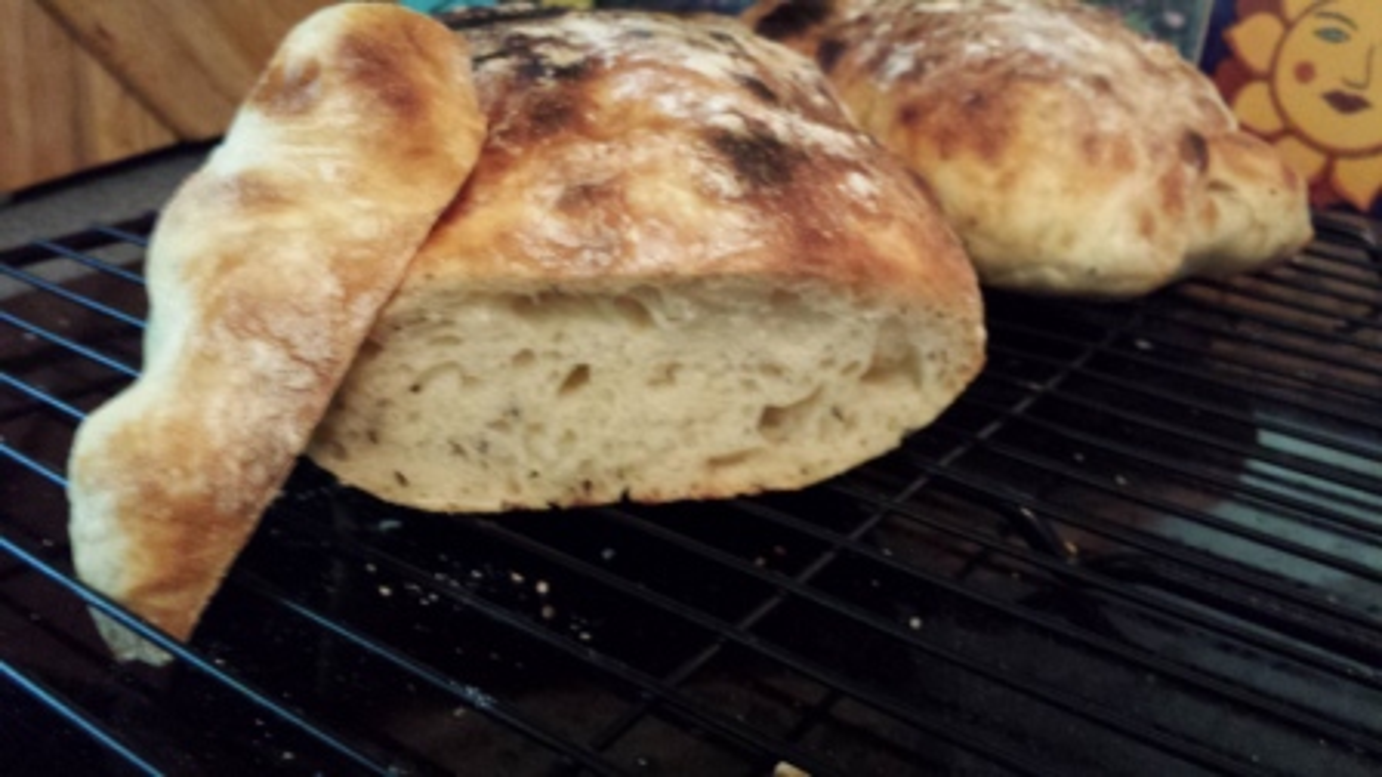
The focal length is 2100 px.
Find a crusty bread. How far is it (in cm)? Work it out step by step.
Pixel: (655, 288)
Edges: (322, 423), (926, 208)
Apparent span = √((926 − 322)² + (423 − 208)²) = 641 px
Actual span ≈ 13.5 cm
Distance = focal length × actual span / apparent span = 2100 × 13.5 / 641 = 44.2 cm
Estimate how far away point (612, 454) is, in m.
0.448
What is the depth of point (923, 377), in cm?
46.3
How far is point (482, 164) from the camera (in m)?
0.436
